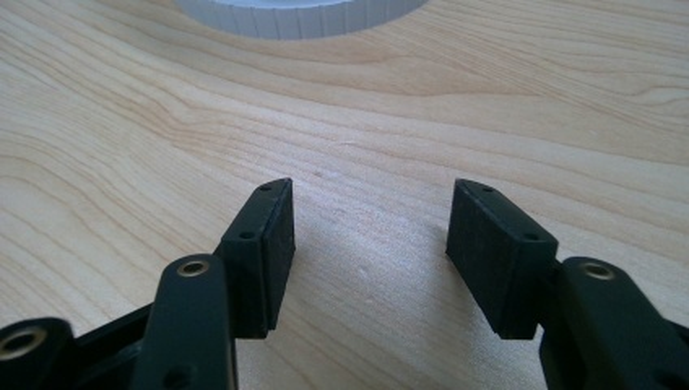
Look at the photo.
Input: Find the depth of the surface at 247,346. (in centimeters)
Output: 9.7 cm
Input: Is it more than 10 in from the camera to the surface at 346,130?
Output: No
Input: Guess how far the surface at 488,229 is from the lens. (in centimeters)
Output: 7.5 cm
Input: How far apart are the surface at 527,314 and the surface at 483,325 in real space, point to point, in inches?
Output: 1.1 in
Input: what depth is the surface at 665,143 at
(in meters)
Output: 0.124 m
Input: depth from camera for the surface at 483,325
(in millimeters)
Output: 97 mm
